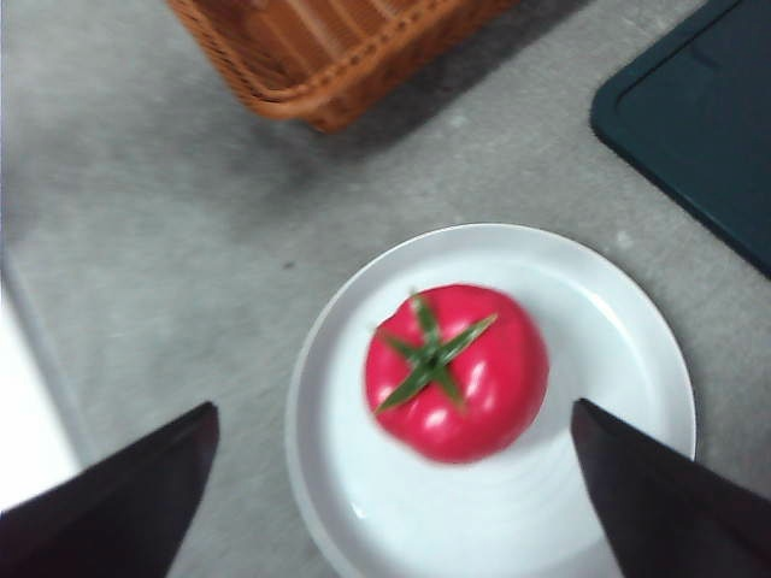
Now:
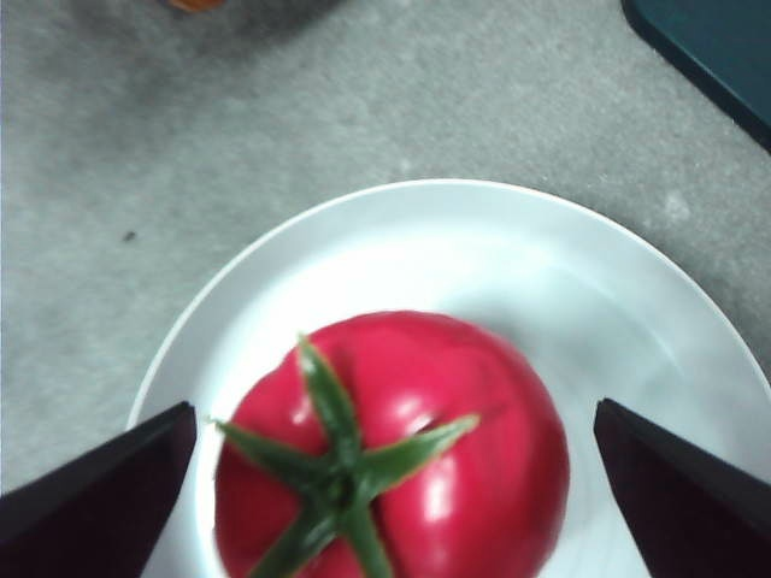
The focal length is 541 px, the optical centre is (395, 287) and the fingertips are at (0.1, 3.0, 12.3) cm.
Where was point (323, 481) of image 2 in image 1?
[425, 353]
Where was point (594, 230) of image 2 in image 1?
[570, 250]
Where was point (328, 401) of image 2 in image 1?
[426, 321]
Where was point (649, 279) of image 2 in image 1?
[603, 279]
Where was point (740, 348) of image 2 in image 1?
[656, 316]
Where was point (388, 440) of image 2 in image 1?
[454, 335]
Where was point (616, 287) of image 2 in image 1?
[585, 284]
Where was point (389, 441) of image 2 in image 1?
[454, 336]
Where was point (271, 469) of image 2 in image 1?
[399, 352]
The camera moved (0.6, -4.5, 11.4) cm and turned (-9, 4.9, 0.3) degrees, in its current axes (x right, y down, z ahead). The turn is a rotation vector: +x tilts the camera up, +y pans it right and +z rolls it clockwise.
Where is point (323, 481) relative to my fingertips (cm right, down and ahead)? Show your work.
Match in image 1: (425, 353)
Lens distortion: small
Corrected for the turn = (425, 353) rotated by (9, -4.9, -0.3) degrees = (379, 268)
Shift in y = 268 − 481 = -213 px
Pixels from centre = 268 − 287 = -19 px
Depth = (focal length × move down − pixels from centre × move ahead) ÷ shift = (541 × (-4.5) − (-19) × 11.4) ÷ (-213) = (-2434.5 − (-216.6)) ÷ (-213) = -2217.9 ÷ (-213) = 10.4 cm
Right of the camera = (x − centre x) × depth ÷ focal length = (323 − 395) × 10.4 ÷ 541 = -1.4 cm
Down from the camera = (y − centre y) × depth ÷ focal length = (481 − 287) × 10.4 ÷ 541 = 3.7 cm
From the fingertips = (right, down, depth) − fingertips = (-1.4, 3.7, 10.4) − (0.1, 3.0, 12.3) = (-1.5, 0.7, -1.9) cm
Is that point where the fingertips would close? yes
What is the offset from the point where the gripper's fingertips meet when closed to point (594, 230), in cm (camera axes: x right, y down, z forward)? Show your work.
Match in image 1: (570, 250)
Lens distortion: small
Corrected for the turn = (570, 250) rotated by (9, -4.9, -0.3) degrees = (523, 164)
Shift in x = 523 − 594 = -71 px
Pixels from centre = 523 − 395 = 128 px
Depth = (focal length × move right − pixels from centre × move ahead) ÷ shift = (541 × 0.6 − 128 × 11.4) ÷ (-71) = (324.6 − 1459.2) ÷ (-71) = -1134.6 ÷ (-71) = 16.0 cm
Right of the camera = (x − centre x) × depth ÷ focal length = (594 − 395) × 16.0 ÷ 541 = 5.9 cm
Down from the camera = (y − centre y) × depth ÷ focal length = (230 − 287) × 16.0 ÷ 541 = -1.7 cm
From the fingertips = (right, down, depth) − fingertips = (5.9, -1.7, 16.0) − (0.1, 3.0, 12.3) = (5.8, -4.7, 3.7) cm
Is that point where the fingertips would close? no
